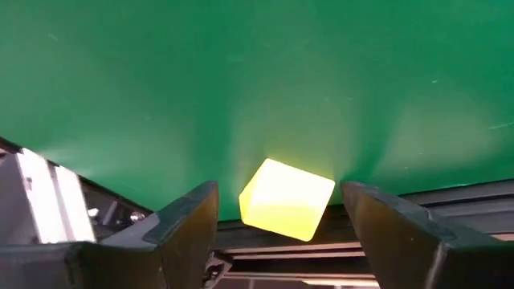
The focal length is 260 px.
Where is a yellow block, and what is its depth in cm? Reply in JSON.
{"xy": [287, 199], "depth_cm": 10.1}
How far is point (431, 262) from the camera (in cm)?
6.2
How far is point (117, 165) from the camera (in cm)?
12.9
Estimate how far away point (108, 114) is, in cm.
9.4
